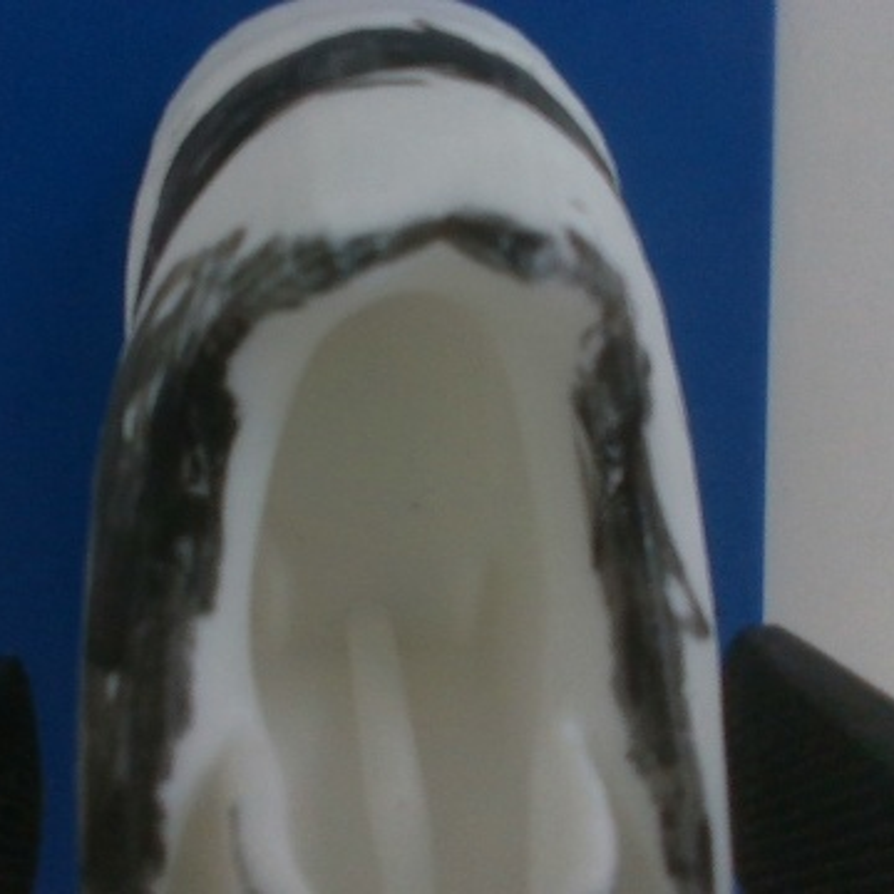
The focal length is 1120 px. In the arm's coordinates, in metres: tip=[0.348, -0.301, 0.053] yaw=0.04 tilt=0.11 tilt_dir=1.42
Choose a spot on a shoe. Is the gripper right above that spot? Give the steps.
Shoe: pixel (398, 597)
Going straight down, the gripper lands at: (369, 603)
Error right in the image: about 0.001 m
Error up in the image: about 0.026 m
Image right, in the arm's axes = (cos(yaw), sin(yaw)) = (cos(0.04), sin(0.04)) = (0.999, 0.040)
Image up, in the arm's axes = (-sin(yaw), cos(yaw)) = (-0.040, 0.999)
Move = error right * image right + error up * image up = 0.001 * (0.999, 0.040) + 0.026 * (-0.040, 0.999) = (0.000, 0.026) m
Target = tip + move = (0.348, -0.301) + (0.000, 0.026) = (0.348, -0.275) m
Length of the move = sqrt(0.000^2 + 0.026^2) = 0.026 m
Lined up (within 0.02 m)? 0.026 >= 0.02, so no
